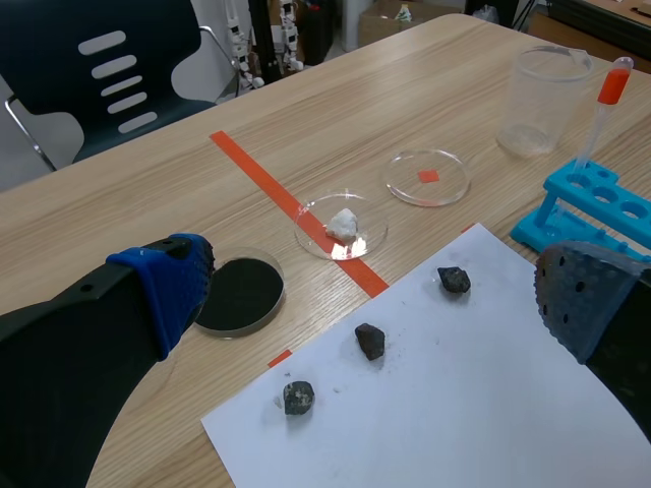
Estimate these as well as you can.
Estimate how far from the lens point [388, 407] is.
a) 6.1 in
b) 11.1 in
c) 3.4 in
b) 11.1 in

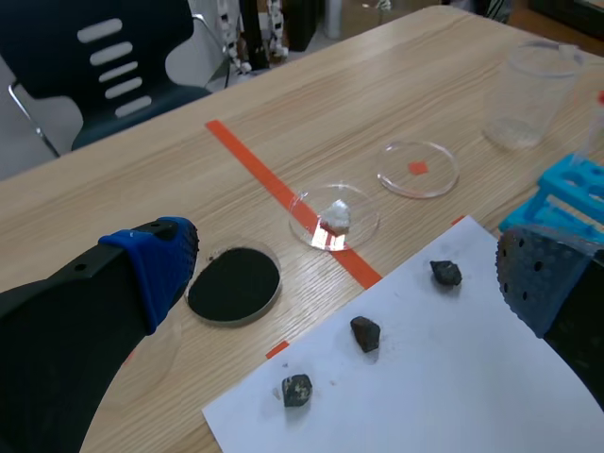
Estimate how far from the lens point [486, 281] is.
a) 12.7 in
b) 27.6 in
a) 12.7 in

